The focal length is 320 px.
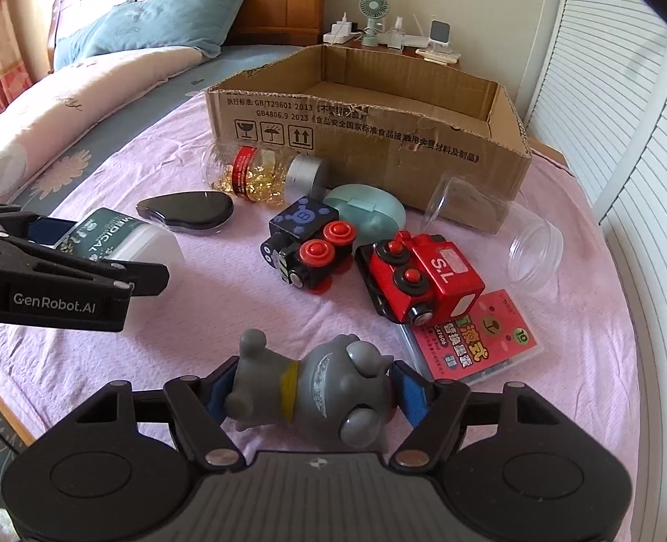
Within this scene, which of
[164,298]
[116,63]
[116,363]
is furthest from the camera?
[116,63]

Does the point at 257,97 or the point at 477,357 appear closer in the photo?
the point at 477,357

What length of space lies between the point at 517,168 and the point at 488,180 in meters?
0.023

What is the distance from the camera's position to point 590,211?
289mm

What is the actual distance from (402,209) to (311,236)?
0.074 metres

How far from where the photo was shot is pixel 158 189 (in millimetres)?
253

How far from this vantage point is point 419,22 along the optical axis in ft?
2.957

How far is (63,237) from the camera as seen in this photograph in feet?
0.519

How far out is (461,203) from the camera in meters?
0.219

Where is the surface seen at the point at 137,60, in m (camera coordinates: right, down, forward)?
(-0.491, -0.554, 0.577)

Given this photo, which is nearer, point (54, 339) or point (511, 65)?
point (54, 339)

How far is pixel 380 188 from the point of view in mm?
236

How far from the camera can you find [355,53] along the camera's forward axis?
361 millimetres

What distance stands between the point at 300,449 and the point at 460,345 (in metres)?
0.099

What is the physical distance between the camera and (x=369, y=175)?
0.230 metres

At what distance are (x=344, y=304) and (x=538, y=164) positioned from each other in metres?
0.330

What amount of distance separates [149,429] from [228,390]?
5.9cm

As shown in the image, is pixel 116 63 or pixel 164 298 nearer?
pixel 164 298

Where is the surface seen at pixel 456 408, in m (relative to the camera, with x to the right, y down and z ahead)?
(0.033, 0.036, 0.075)

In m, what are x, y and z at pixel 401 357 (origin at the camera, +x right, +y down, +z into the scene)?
(0.037, 0.047, 0.168)

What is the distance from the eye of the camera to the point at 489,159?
0.185m

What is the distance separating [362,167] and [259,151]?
75 millimetres

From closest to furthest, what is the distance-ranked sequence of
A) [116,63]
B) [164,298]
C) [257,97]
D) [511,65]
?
[164,298] → [257,97] → [116,63] → [511,65]
